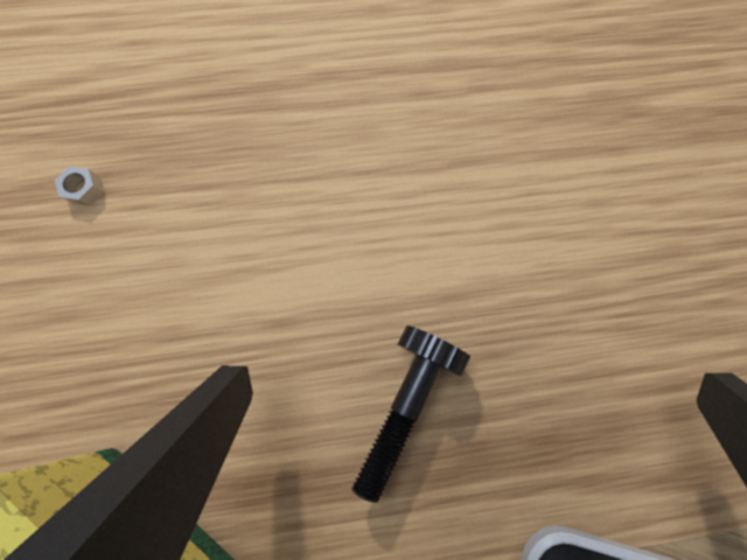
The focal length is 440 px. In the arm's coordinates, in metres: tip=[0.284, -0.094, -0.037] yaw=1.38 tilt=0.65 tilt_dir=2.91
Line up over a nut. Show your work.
Nut: pixel (71, 182)
Where the gripper would land if lowered vertically: (465, 381)
Error right in the picture ≈ -0.119 m
Error up in the picture ≈ 0.056 m
Picture right, in the arm's axes = (cos(yaw), sin(yaw)) = (cos(1.38), sin(1.38)) = (0.190, 0.982)
Picture up, in the arm's axes = (-sin(yaw), cos(yaw)) = (-0.982, 0.190)
Move = error right × picture right + error up × picture up = -0.119 × (0.190, 0.982) + 0.056 × (-0.982, 0.190) = (-0.078, -0.106) m
New position = tip + move = (0.284, -0.094) + (-0.078, -0.106) = (0.206, -0.200) m
Length of the move = √((-0.078)² + (-0.106)²) = 0.132 m
Already lined up (within 0.02 m)? 0.132 ≥ 0.02, so no
